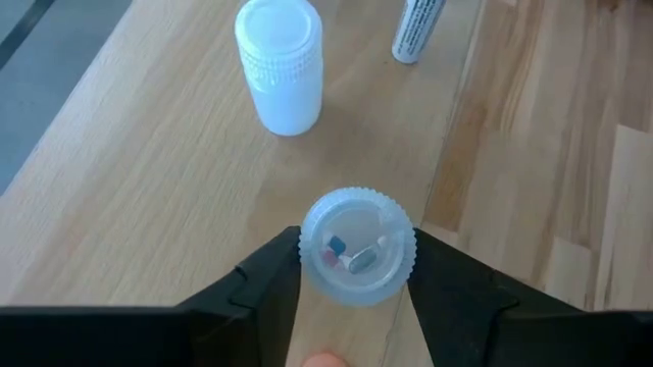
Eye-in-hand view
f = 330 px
If this photo were flipped left-to-right, would the labelled bottle at <409, 36> appear to the right or left of the white bottle at <278, 23>? Answer: Left.
Picture this frame reflected across its horizontal center line. On which side of the white bottle at <278, 23>, left or right, does the labelled bottle at <409, 36> land? Answer: Right.
